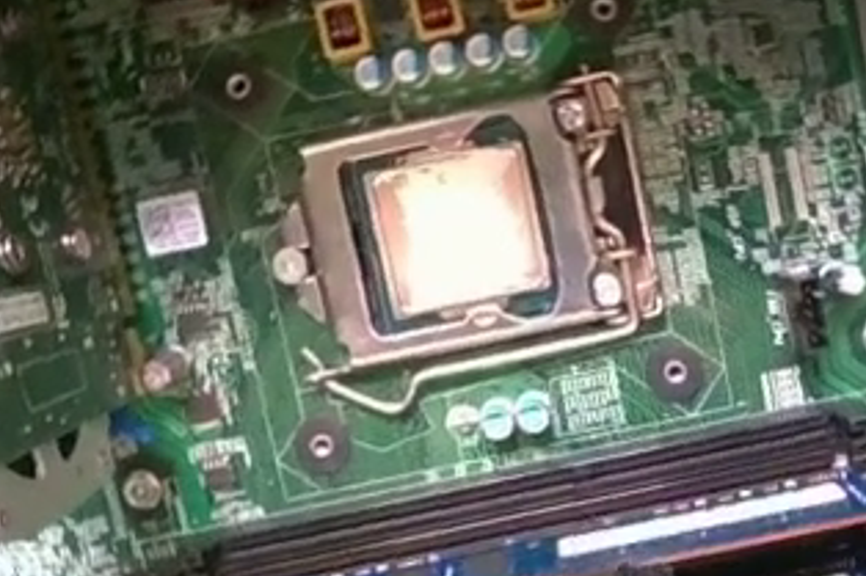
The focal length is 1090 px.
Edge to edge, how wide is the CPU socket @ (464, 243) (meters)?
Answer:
~0.05 m
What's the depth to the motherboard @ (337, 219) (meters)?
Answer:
~0.22 m
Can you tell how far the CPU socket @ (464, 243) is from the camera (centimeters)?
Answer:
~22 cm
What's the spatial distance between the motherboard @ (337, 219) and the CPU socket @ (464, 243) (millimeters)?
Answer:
~26 mm
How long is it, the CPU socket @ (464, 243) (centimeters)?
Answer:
~7 cm
